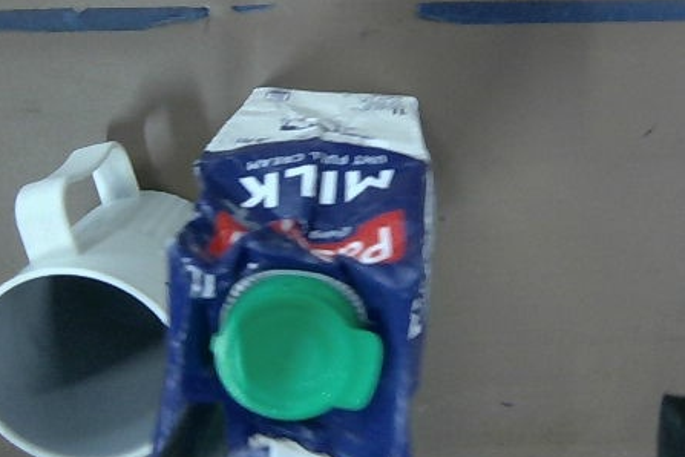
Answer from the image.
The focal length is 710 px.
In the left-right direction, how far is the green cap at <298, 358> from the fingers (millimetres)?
left by 33
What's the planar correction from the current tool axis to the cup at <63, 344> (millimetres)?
left by 151, down by 35
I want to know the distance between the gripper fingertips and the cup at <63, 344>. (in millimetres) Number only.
208
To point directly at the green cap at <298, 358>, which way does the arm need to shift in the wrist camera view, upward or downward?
up
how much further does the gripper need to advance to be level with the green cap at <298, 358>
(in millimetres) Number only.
10
